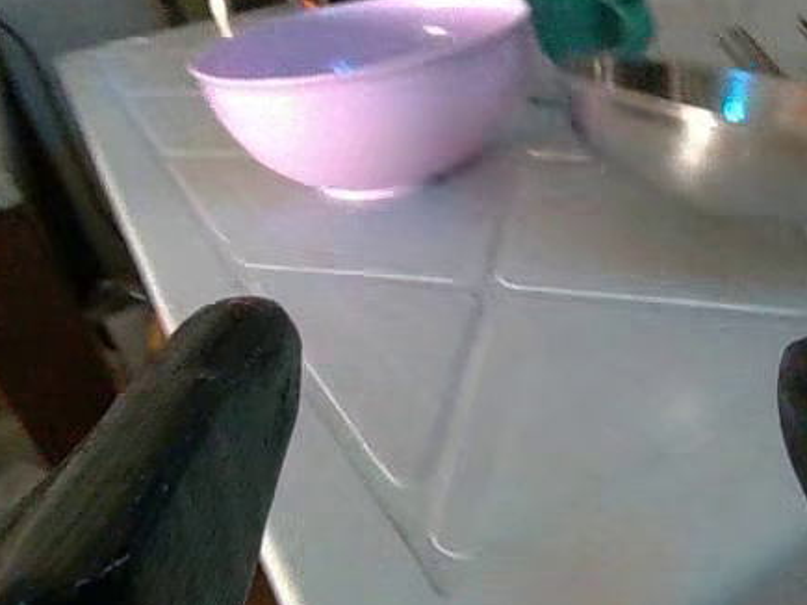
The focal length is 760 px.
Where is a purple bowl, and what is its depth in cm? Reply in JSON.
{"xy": [360, 99], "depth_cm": 26.4}
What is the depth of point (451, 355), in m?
0.222
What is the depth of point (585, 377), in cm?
20.7
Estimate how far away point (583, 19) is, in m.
0.360
